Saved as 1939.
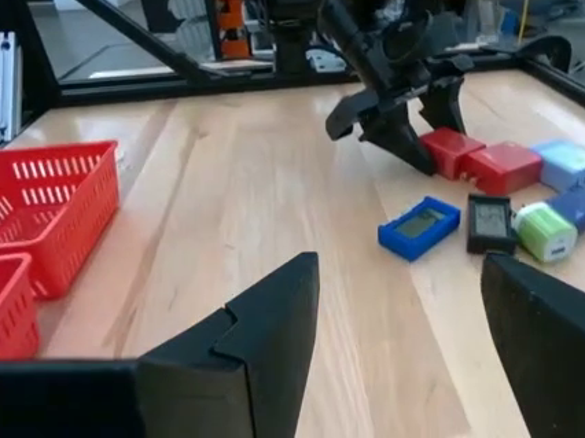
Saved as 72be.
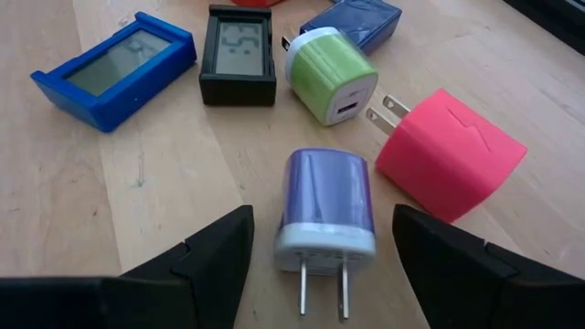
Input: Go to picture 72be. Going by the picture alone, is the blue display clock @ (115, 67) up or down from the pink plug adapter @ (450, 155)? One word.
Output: up
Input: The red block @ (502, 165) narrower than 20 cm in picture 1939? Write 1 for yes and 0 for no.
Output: 1
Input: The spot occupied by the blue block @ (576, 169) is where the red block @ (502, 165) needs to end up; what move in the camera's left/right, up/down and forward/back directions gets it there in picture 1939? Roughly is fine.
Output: right: 6 cm; down: 0 cm; back: 1 cm
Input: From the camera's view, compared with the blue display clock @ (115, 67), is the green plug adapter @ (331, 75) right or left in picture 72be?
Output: right
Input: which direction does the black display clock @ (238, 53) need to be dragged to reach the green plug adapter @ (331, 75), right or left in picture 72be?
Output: right
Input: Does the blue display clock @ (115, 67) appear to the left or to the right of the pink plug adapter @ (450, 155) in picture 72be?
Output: left
